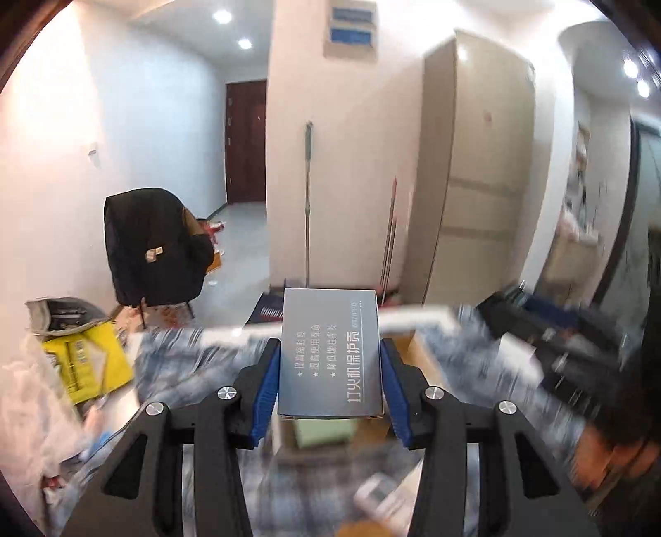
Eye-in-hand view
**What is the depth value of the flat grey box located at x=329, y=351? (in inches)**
4.5

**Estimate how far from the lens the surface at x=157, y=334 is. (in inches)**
16.6

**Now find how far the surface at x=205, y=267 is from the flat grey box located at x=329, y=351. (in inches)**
56.0

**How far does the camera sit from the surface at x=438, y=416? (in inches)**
2.5

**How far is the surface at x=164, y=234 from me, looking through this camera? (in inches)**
43.8

